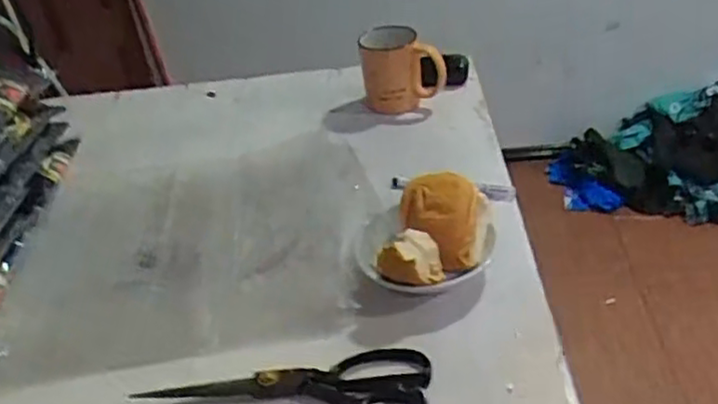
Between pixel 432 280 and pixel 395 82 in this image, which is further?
pixel 395 82

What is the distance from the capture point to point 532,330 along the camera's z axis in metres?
0.60

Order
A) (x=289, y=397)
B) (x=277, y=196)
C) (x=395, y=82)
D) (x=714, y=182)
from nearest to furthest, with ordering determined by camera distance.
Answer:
(x=289, y=397) < (x=277, y=196) < (x=395, y=82) < (x=714, y=182)

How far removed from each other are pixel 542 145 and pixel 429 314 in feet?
4.85

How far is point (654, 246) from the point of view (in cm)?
179.3

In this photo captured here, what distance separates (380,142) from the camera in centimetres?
86.4

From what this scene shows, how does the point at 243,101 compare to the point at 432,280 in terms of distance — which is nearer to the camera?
the point at 432,280

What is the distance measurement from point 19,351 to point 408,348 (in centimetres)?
34.6

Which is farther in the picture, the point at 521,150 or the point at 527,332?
the point at 521,150

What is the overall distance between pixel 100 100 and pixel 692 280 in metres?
1.45

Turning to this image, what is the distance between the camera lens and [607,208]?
6.441 feet

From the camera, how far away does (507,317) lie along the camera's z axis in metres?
0.60

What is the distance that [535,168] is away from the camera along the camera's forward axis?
78.96 inches

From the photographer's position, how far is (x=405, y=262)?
59.2cm

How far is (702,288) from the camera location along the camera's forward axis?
171.8 centimetres

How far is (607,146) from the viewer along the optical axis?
1.97 metres

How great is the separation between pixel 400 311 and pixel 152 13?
1.69 metres

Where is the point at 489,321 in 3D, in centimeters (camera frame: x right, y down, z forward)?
(11.5, 10.5, 60.4)

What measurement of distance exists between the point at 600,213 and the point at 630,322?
14.25 inches

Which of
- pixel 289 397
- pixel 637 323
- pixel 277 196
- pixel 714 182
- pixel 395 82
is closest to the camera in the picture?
pixel 289 397

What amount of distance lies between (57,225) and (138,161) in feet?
0.93

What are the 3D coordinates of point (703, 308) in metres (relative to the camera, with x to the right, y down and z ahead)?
(0.845, 0.261, 1.690)

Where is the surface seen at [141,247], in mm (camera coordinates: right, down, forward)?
(-239, 50, 758)
